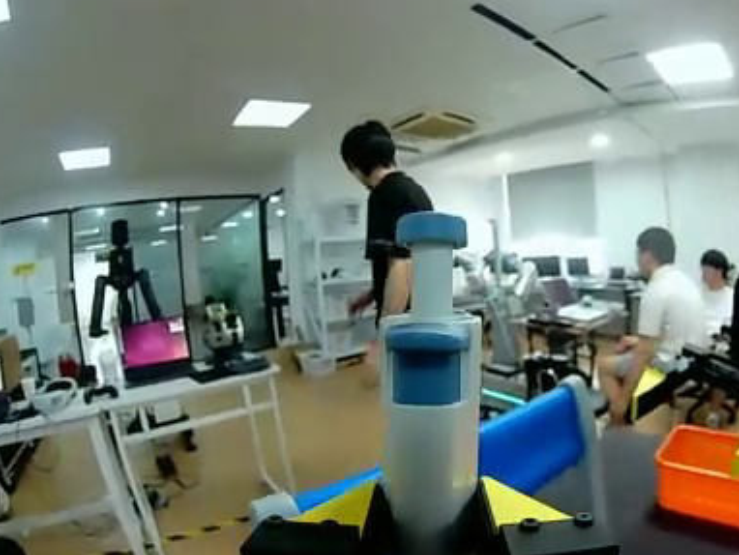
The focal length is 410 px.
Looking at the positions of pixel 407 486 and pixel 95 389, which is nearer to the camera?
pixel 407 486

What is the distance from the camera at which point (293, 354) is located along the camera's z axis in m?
4.98

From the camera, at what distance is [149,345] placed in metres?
1.76

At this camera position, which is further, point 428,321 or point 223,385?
point 223,385

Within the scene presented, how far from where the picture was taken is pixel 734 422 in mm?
1885

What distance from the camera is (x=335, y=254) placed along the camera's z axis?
493.8cm

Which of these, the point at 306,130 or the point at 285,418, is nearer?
the point at 285,418

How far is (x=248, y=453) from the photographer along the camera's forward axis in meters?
2.44

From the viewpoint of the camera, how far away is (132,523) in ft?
4.27

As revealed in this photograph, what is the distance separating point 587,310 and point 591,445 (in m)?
2.42

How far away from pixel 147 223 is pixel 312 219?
2.38 metres

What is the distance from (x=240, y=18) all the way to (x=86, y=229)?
160.05 inches

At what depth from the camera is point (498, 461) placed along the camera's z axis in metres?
0.25

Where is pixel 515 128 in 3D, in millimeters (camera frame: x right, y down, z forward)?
(1587, -1732, 4238)

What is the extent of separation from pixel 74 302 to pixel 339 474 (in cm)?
450.3

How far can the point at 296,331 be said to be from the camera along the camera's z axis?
5.12 m

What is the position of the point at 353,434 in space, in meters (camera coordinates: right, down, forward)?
(-0.130, 1.065, 2.671)

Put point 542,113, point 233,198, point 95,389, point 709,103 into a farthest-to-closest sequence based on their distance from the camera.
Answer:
point 233,198, point 542,113, point 709,103, point 95,389

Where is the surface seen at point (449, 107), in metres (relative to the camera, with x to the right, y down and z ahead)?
(0.723, -1.666, 3.688)

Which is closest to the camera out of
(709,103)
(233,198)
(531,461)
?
(531,461)

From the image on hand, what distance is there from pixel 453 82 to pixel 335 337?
2981mm

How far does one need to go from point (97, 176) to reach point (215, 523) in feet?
14.89

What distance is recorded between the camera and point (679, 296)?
168.3 centimetres
